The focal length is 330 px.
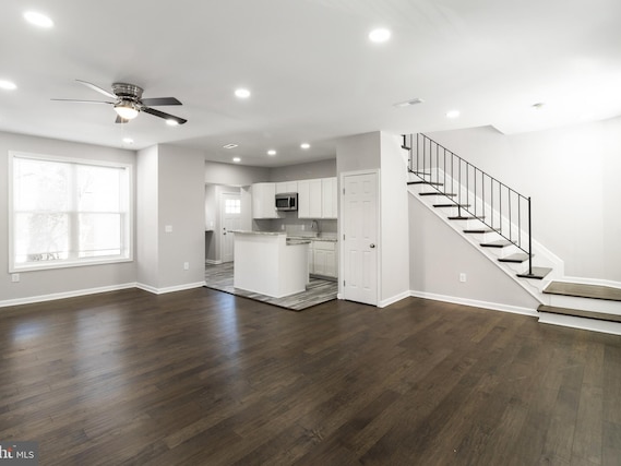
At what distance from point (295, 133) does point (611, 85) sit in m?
3.94

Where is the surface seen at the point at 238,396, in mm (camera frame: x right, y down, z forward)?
(-569, 1294, 2601)

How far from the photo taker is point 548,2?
2.08 meters

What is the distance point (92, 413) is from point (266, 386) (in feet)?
4.18

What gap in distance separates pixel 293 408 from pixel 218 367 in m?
1.01

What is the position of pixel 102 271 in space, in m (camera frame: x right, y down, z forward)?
(-4.02, 0.74, 6.36)

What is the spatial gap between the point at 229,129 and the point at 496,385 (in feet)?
15.3

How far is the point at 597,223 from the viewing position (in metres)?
4.89

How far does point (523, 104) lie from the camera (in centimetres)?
398

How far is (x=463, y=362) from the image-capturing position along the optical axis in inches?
125

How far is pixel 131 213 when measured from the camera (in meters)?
6.69

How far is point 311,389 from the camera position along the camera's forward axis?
2.71 metres

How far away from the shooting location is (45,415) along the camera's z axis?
93.4 inches

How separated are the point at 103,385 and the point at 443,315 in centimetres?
409

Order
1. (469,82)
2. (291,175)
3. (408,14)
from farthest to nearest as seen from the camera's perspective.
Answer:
(291,175), (469,82), (408,14)

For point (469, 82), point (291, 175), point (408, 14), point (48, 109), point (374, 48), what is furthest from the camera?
point (291, 175)

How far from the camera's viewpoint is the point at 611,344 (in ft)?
11.8

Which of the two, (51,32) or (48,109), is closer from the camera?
(51,32)

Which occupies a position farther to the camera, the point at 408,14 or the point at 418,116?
the point at 418,116

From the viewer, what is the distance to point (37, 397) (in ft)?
8.56

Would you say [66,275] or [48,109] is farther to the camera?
[66,275]

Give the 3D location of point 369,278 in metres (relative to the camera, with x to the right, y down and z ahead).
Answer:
(0.94, 0.73, 5.26)

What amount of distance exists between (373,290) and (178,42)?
4.11 m
